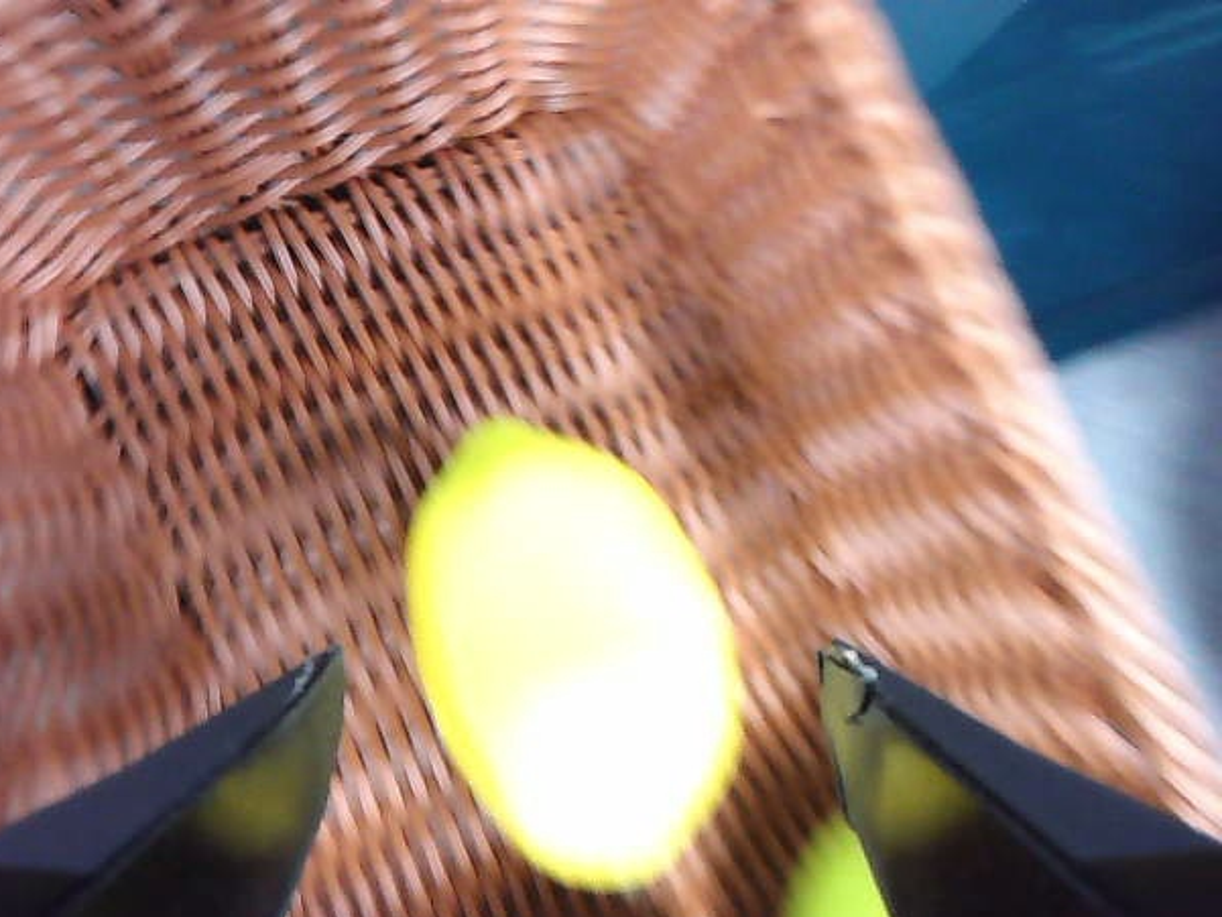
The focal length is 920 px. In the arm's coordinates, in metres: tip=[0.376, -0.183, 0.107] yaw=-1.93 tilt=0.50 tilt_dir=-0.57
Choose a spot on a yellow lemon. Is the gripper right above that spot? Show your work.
Yellow lemon: pixel (578, 653)
Spot straight below the gripper: (572, 689)
Error right in the image ≈ 0.001 m
Error up in the image ≈ 0.006 m
Image right, in the arm's axes = (cos(yaw), sin(yaw)) = (cos(-1.93), sin(-1.93)) = (-0.352, -0.936)
Image up, in the arm's axes = (-sin(yaw), cos(yaw)) = (0.936, -0.352)
Move = error right * image right + error up * image up = 0.001 * (-0.352, -0.936) + 0.006 * (0.936, -0.352) = (0.005, -0.003) m
Target = tip + move = (0.376, -0.183) + (0.005, -0.003) = (0.381, -0.186) m
Distance to move = sqrt(0.005^2 + (-0.003)^2) = 0.006 m
Lined up (within 0.02 m)? 0.006 < 0.02, so yes
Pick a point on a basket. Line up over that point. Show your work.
Basket: pixel (326, 306)
Spot straight below the gripper: (572, 689)
Error right in the image ≈ -0.051 m
Error up in the image ≈ 0.082 m
Image right, in the arm's axes = (cos(yaw), sin(yaw)) = (cos(-1.93), sin(-1.93)) = (-0.352, -0.936)
Image up, in the arm's axes = (-sin(yaw), cos(yaw)) = (0.936, -0.352)
Move = error right * image right + error up * image up = -0.051 * (-0.352, -0.936) + 0.082 * (0.936, -0.352) = (0.095, 0.019) m
Target = tip + move = (0.376, -0.183) + (0.095, 0.019) = (0.471, -0.164) m
Distance to move = sqrt(0.095^2 + 0.019^2) = 0.097 m
Lined up before moving (within 0.02 m)? 0.097 >= 0.02, so no
